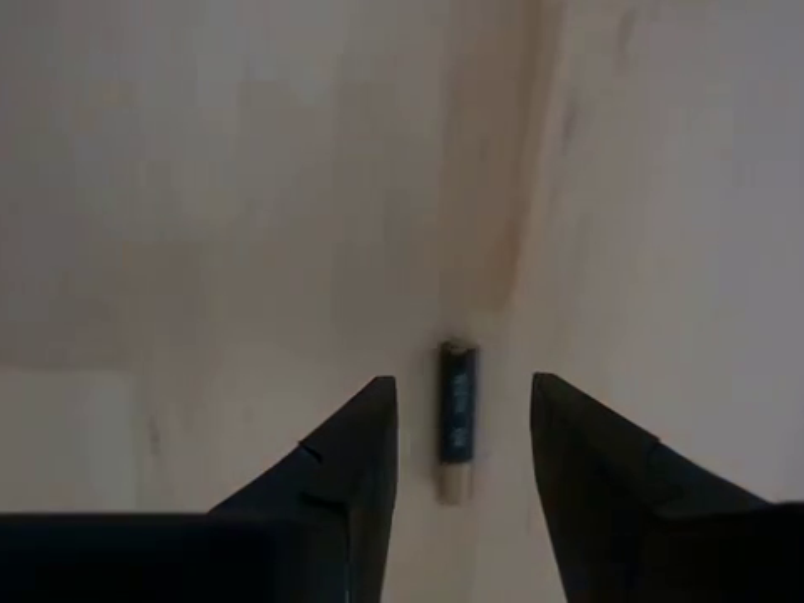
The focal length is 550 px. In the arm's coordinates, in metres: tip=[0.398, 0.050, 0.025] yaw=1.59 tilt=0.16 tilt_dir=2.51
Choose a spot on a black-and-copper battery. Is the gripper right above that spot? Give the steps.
Black-and-copper battery: pixel (458, 354)
Spot straight below the gripper: (430, 348)
Offset right in the image ~ 0.007 m
Offset up in the image ~ -0.001 m
Image right, in the arm's axes = (cos(yaw), sin(yaw)) = (cos(1.59), sin(1.59)) = (-0.019, 1.000)
Image up, in the arm's axes = (-sin(yaw), cos(yaw)) = (-1.000, -0.019)
Move = offset right * image right + offset up * image up = 0.007 * (-0.019, 1.000) + (-0.001) * (-1.000, -0.019) = (0.001, 0.007) m
New position = tip + move = (0.398, 0.050) + (0.001, 0.007) = (0.399, 0.057) m
Length of the move = sqrt(0.001**2 + 0.007**2) = 0.007 m
Lined up (within 0.02 m)? 0.007 < 0.02, so yes
